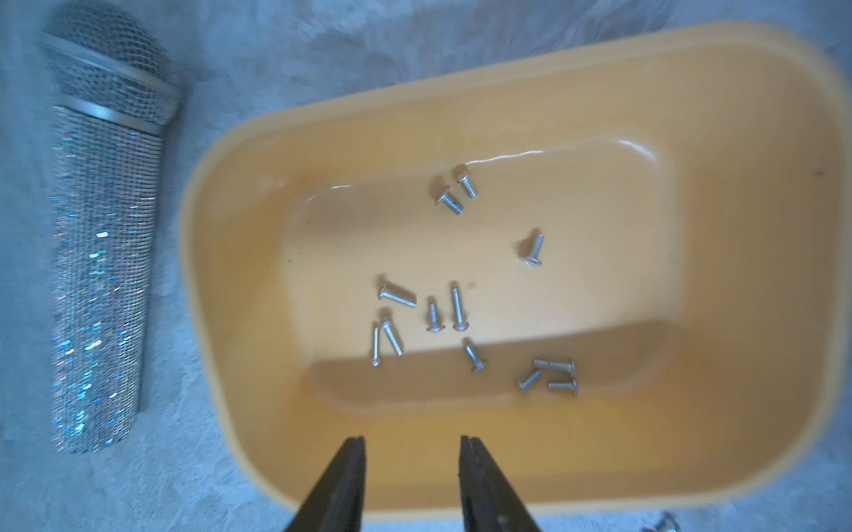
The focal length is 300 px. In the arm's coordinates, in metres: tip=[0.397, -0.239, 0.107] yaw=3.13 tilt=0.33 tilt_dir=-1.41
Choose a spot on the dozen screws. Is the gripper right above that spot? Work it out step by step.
Dozen screws: at (433, 317)
Where the gripper would land: (424, 343)
Error right in the image ≈ 0.006 m
Error up in the image ≈ 0.016 m
Image right, in the arm's axes = (cos(yaw), sin(yaw)) = (cos(3.13), sin(3.13)) = (-1.000, 0.012)
Image up, in the arm's axes = (-sin(yaw), cos(yaw)) = (-0.012, -1.000)
Move = error right · image right + error up · image up = 0.006 · (-1.000, 0.012) + 0.016 · (-0.012, -1.000) = (-0.006, -0.016) m
Goal = tip + move = (0.397, -0.239) + (-0.006, -0.016) = (0.391, -0.255) m
Length of the move = √((-0.006)² + (-0.016)²) = 0.017 m
Lined up (within 0.02 m)? 0.017 < 0.02, so yes
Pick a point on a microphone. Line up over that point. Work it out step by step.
Microphone: at (100, 276)
Where the gripper would land: (424, 343)
Error right in the image ≈ -0.170 m
Error up in the image ≈ 0.041 m
Image right, in the arm's axes = (cos(yaw), sin(yaw)) = (cos(3.13), sin(3.13)) = (-1.000, 0.012)
Image up, in the arm's axes = (-sin(yaw), cos(yaw)) = (-0.012, -1.000)
Move = error right · image right + error up · image up = -0.170 · (-1.000, 0.012) + 0.041 · (-0.012, -1.000) = (0.170, -0.043) m
Goal = tip + move = (0.397, -0.239) + (0.170, -0.043) = (0.567, -0.282) m
Length of the move = √(0.170² + (-0.043)²) = 0.175 m
Already lined up (within 0.02 m)? 0.175 ≥ 0.02, so no
